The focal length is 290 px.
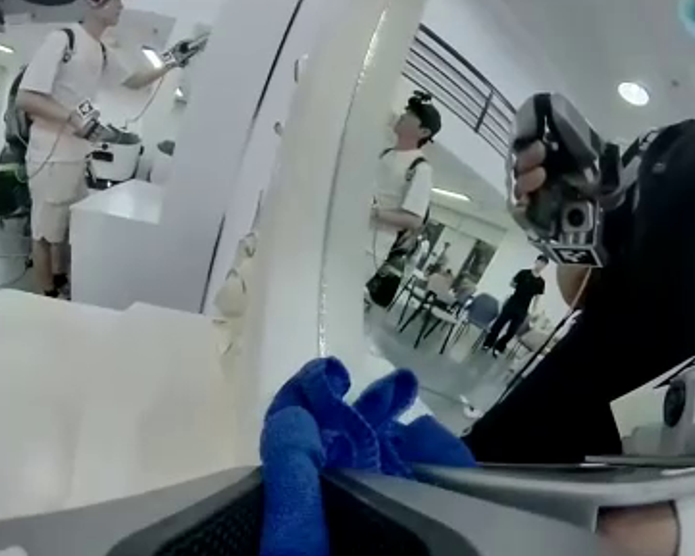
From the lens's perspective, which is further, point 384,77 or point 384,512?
point 384,77

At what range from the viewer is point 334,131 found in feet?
0.649

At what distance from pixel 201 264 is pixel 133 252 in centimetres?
29.4

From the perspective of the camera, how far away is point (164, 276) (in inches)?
43.87

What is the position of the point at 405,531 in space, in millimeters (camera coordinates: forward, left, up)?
(57, -17, -61)

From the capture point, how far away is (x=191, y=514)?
2.05 inches

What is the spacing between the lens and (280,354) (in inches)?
5.93

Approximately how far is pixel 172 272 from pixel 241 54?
3.001 feet

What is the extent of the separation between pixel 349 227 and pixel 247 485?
0.515ft

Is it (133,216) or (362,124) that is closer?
(362,124)

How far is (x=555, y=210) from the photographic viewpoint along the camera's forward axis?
23.4 centimetres

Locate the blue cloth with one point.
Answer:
(347, 420)

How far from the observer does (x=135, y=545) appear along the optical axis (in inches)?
1.39

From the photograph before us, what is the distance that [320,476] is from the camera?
8.7cm

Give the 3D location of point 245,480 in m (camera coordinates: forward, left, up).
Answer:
(0.078, 0.032, -0.067)

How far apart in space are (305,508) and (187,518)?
1.54 inches

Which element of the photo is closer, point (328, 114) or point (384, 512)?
point (384, 512)

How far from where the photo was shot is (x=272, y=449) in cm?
8.8
